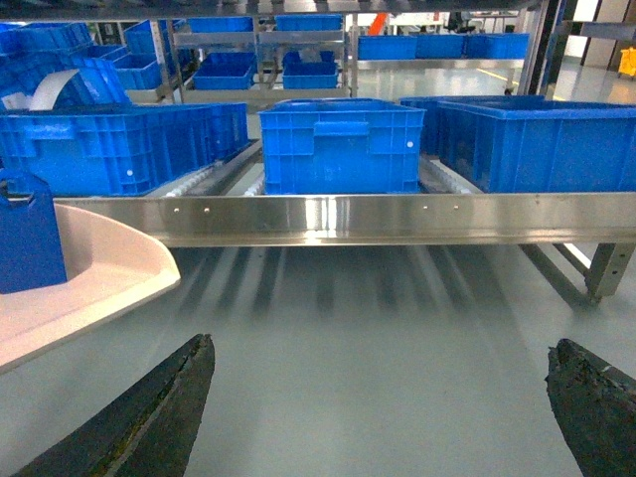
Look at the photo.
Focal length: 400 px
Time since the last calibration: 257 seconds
Question: How much distance separates the camera from the shelf leg at (606, 262) in mm? Number only.
Answer: 993

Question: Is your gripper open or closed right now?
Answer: Open

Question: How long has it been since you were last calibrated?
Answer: It has been 257 seconds since the last calibration.

Question: Estimate the true distance between the tray at (90, 283) and the shelf leg at (606, 262). Report lengths in mm. Number only.
Answer: 1126

Question: How far into the scene is pixel (21, 73), counting from the camera in mm? Number only.
Answer: 1090

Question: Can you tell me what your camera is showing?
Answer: Blue crates sit on and around metal racks or conveyors above a smooth grey floor, with a pale curved surface on the left and two dark fingers at the bottom.

Question: Could you check which is nearer to the camera, pixel (542, 59) or the tray at (90, 283)?
Answer: tray at (90, 283)

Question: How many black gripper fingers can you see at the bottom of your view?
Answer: Two

